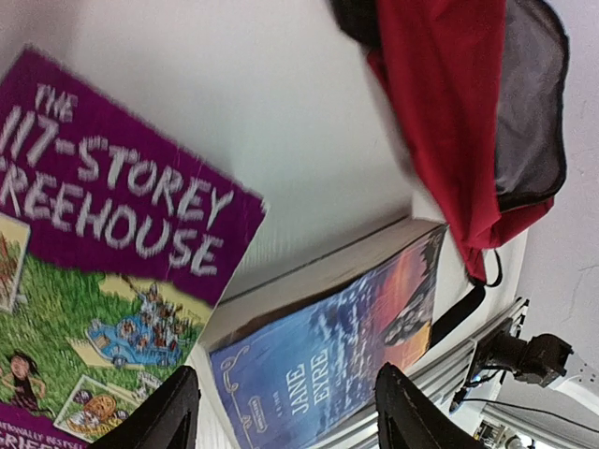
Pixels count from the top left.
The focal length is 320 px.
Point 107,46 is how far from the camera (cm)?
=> Its depth is about 11.4 cm.
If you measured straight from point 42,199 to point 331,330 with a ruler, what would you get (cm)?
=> It comes to 16.5 cm.
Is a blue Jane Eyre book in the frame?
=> yes
